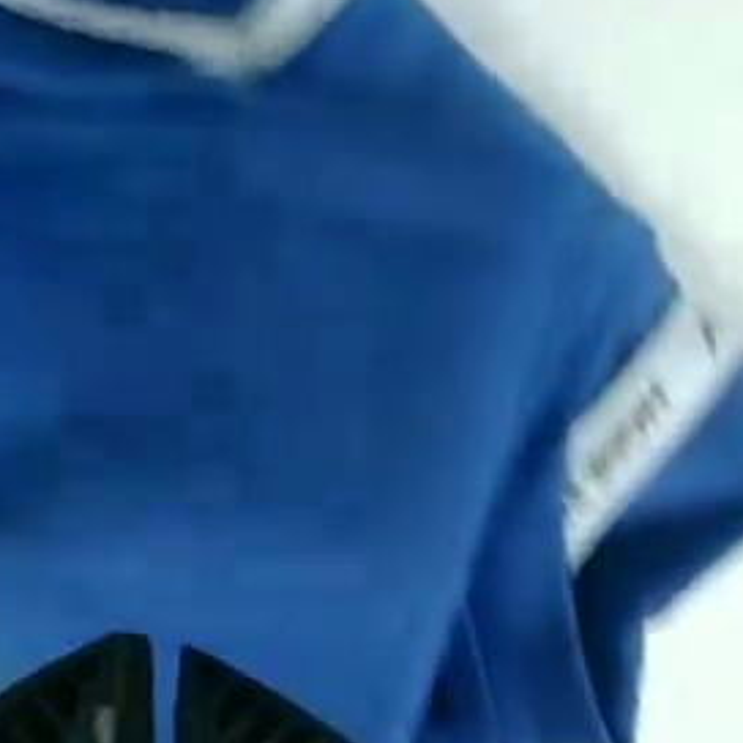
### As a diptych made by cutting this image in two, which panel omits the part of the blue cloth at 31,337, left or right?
right

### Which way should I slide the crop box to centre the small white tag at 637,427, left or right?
right

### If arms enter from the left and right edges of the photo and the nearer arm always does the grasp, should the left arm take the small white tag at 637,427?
no

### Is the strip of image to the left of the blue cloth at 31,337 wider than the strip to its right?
no

